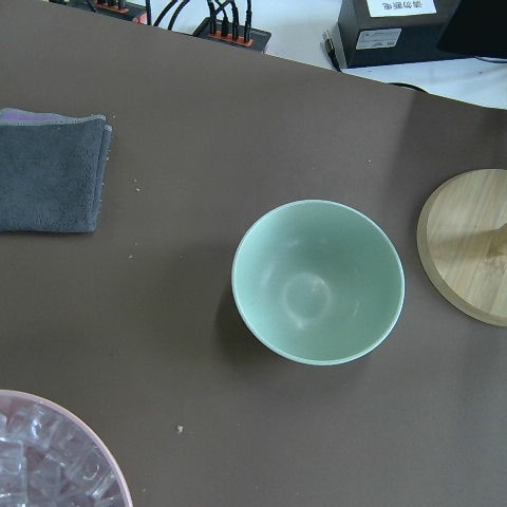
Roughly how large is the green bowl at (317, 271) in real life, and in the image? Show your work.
Physical size ≈ 13.4 cm
Edges: (231, 282), (404, 282)
Size in the image = 404 − 231 = 173 px
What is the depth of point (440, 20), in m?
0.58
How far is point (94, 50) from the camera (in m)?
0.53
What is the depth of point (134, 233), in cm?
45.7
